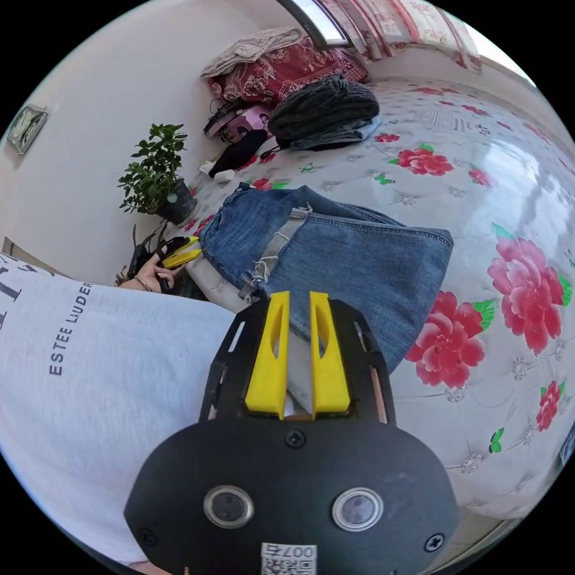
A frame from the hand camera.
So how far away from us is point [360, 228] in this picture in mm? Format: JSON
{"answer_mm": 285}

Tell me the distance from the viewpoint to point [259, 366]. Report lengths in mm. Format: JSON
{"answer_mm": 71}

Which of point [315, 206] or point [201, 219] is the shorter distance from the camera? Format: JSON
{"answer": "point [315, 206]"}

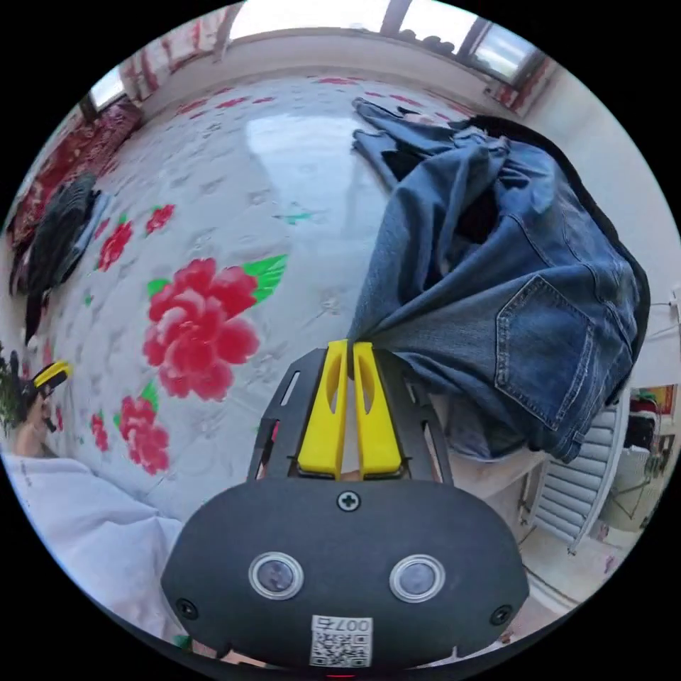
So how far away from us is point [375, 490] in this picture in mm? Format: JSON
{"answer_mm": 46}

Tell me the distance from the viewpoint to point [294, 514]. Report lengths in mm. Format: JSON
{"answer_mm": 41}

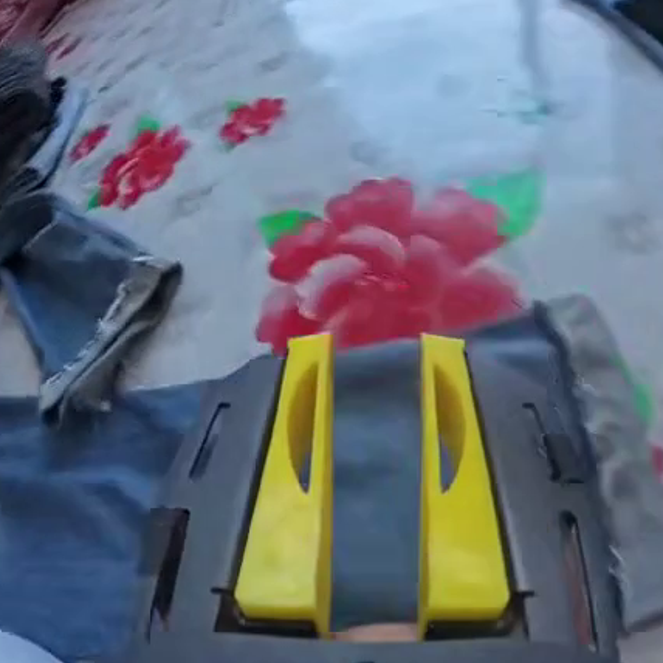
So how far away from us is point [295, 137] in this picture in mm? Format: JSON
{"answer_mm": 442}

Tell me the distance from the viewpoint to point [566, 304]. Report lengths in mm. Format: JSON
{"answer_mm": 271}

